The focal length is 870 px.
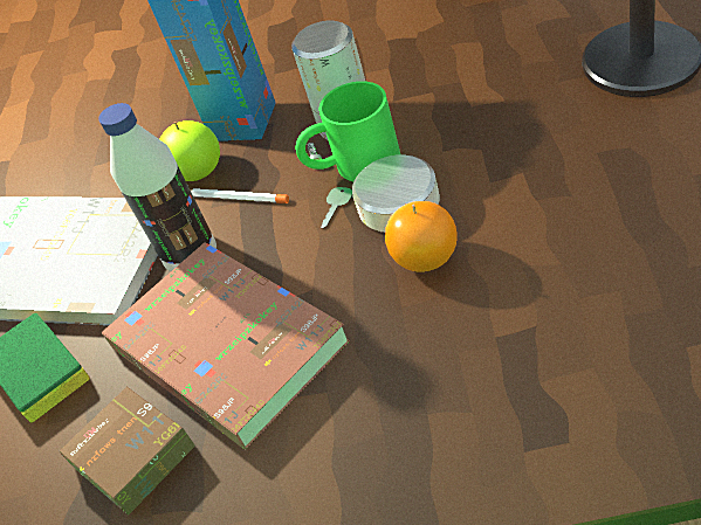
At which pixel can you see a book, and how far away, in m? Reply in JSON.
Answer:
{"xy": [227, 342], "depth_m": 0.786}

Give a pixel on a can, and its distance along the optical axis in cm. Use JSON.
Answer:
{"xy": [392, 188], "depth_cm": 85.8}

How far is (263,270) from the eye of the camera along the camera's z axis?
872mm

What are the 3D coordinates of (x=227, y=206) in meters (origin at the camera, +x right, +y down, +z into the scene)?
(-0.133, -0.061, 0.951)

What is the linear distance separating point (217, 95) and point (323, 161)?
0.505ft

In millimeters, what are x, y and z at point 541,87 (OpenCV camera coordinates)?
(215, -198, 967)

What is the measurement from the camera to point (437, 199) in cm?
86.6

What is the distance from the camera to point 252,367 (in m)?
0.760

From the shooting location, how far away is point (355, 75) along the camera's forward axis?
92.3cm

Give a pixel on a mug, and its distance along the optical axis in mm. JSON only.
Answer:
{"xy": [354, 137], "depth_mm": 881}

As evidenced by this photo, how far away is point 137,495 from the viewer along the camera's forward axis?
2.356 ft

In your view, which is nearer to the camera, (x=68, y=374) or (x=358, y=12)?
(x=68, y=374)

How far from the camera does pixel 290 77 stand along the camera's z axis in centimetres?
108.9

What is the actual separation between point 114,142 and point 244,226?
0.179m

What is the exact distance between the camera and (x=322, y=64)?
897 millimetres

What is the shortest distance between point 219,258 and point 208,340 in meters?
0.101

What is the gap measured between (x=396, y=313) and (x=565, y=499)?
0.769ft

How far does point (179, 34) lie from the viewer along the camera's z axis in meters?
0.924

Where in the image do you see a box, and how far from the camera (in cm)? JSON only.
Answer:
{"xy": [212, 46], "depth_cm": 92.7}
